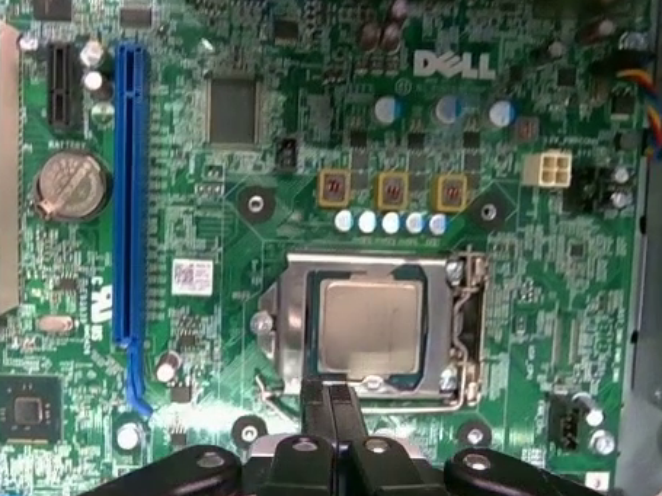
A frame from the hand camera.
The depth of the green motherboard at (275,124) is 18.0 centimetres.
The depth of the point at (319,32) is 17.8 centimetres.
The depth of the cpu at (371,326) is 18.5 centimetres.
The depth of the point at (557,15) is 18.3 centimetres.
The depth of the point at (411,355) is 18.7 centimetres.
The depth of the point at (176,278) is 18.3 centimetres.
